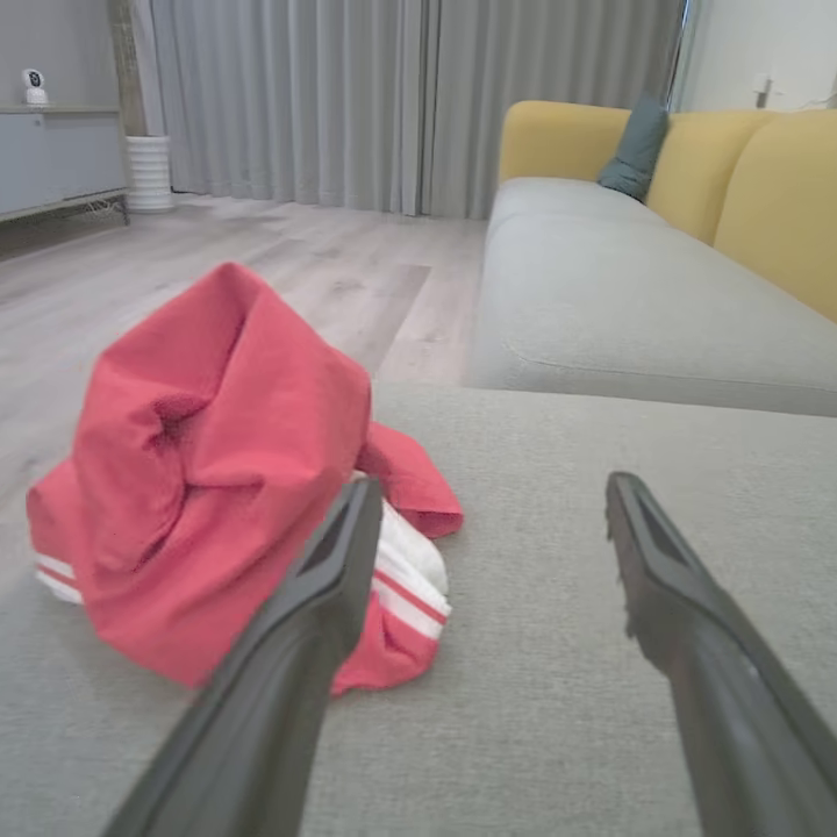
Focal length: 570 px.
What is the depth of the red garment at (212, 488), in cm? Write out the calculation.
True size ≈ 15.0 cm
Edge pixels: (76, 588), (366, 376)
Size in the image = √((366 − 76)² + (588 − 376)²) = 359 px
Distance from the camera = focal length × true size / size in the image = 570 × 15.0 / 359 = 23.8 cm
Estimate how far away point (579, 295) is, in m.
0.815
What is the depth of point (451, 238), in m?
3.042
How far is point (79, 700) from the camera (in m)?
0.219
